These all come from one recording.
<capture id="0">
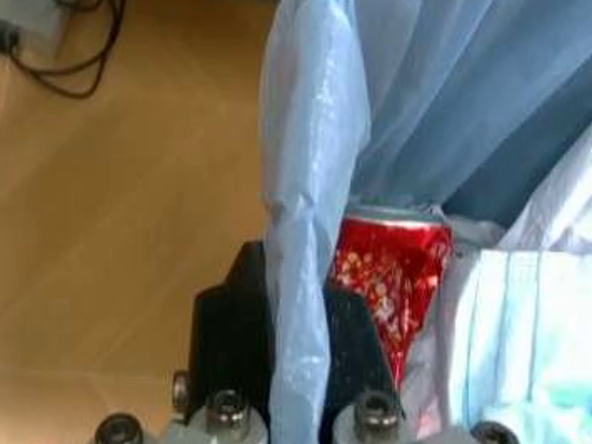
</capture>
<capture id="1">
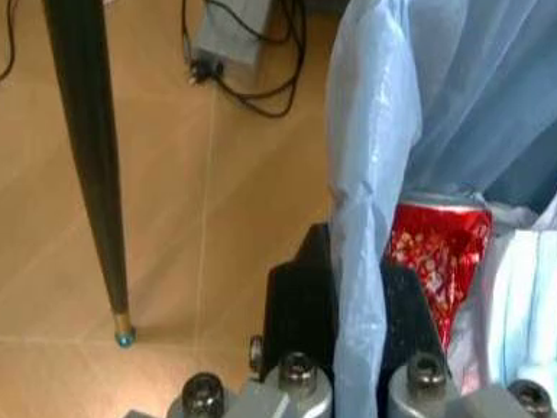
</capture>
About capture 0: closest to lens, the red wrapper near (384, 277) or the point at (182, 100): the red wrapper near (384, 277)
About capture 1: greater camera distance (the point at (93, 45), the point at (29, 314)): the point at (29, 314)
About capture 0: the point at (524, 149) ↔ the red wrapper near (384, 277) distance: 0.058 metres
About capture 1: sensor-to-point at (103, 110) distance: 0.451 metres
